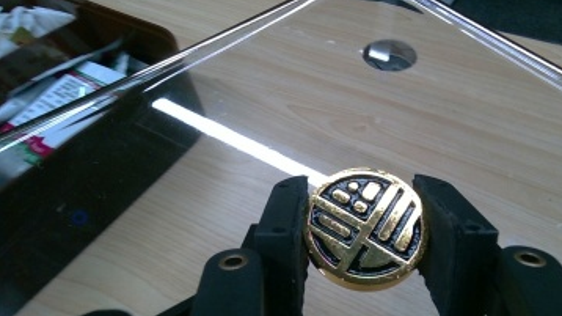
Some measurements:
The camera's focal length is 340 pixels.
measured depth of the round gold-and-black knob @ (363, 225) - 3 in
